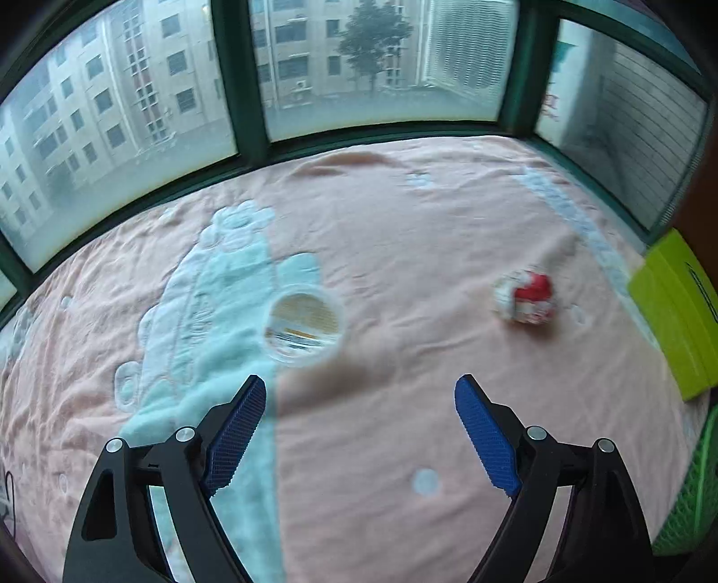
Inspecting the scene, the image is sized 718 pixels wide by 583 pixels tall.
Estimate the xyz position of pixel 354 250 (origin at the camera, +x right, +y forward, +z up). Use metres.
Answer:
(-0.004, 0.282, 0.057)

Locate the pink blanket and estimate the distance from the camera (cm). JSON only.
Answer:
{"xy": [382, 251], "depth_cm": 28.1}

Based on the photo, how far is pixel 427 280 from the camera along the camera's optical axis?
25.9 cm

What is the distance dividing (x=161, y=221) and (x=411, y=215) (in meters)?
0.358

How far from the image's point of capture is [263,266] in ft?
0.893

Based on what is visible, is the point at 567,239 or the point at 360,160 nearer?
the point at 567,239

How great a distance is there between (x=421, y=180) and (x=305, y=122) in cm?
23.6

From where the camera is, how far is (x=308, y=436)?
7.15 inches

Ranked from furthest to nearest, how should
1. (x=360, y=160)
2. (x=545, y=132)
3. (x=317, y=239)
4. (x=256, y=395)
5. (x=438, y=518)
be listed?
(x=545, y=132) → (x=360, y=160) → (x=317, y=239) → (x=438, y=518) → (x=256, y=395)

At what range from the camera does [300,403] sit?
7.62 inches

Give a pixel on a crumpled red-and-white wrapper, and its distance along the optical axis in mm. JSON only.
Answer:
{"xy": [526, 297], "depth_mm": 204}

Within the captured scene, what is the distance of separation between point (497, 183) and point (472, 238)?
6.55 inches

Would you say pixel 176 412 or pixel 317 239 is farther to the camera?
pixel 317 239

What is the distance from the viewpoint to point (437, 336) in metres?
0.226

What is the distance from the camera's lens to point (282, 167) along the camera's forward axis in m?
0.381

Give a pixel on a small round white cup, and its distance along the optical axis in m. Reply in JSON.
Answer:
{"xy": [305, 328], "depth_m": 0.208}

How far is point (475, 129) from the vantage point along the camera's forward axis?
501 mm

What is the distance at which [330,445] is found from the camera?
178 mm

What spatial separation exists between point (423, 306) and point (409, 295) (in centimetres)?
1.7

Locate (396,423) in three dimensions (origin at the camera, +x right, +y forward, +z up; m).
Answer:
(0.028, 0.187, -0.086)
